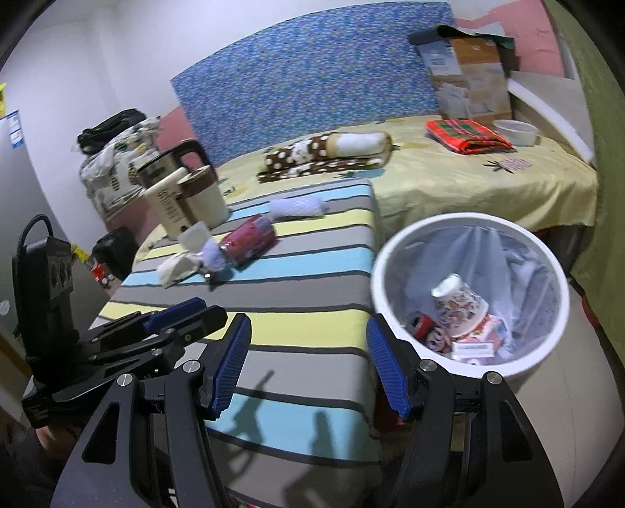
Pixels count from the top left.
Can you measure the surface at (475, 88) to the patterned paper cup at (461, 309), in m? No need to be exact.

1.12 m.

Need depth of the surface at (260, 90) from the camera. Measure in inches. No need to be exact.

49 in.

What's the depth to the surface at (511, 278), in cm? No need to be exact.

25 cm.

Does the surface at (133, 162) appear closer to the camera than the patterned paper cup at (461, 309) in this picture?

Nope.

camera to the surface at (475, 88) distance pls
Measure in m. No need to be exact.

0.69 m.

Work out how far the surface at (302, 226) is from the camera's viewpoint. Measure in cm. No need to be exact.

41 cm.

